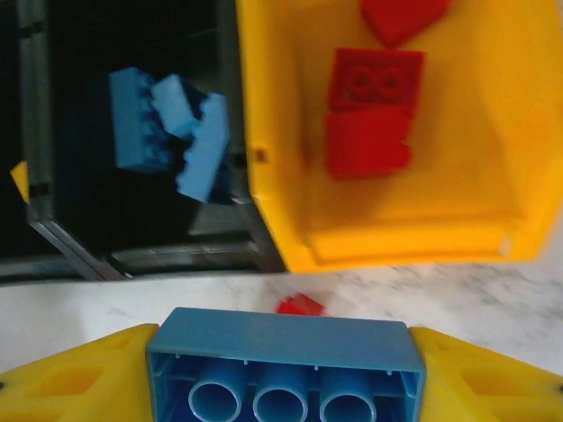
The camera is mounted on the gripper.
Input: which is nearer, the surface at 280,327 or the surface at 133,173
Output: The surface at 280,327
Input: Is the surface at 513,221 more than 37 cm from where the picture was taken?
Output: No
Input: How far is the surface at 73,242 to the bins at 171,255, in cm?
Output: 5.4 cm
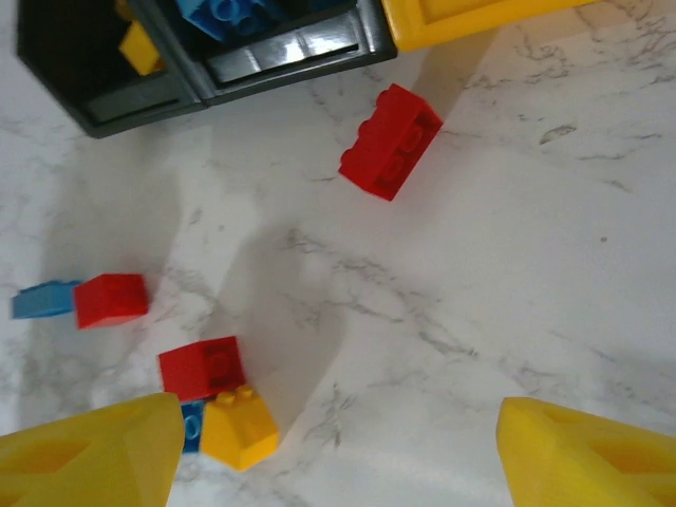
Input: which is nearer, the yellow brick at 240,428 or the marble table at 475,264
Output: The marble table
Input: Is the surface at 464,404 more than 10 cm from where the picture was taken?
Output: Yes
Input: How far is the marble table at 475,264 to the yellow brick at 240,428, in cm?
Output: 15.3 cm
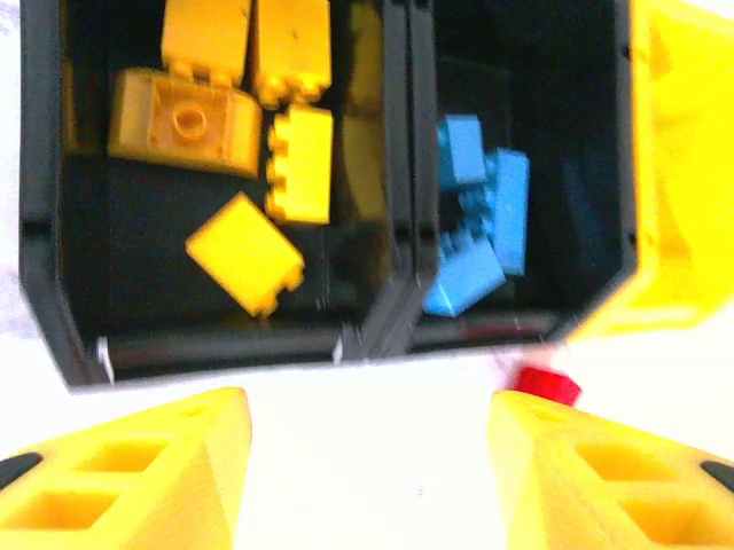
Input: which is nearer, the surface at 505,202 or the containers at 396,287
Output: The containers at 396,287
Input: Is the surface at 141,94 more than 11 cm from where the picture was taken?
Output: Yes
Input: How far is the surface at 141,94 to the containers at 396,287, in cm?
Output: 13.1 cm
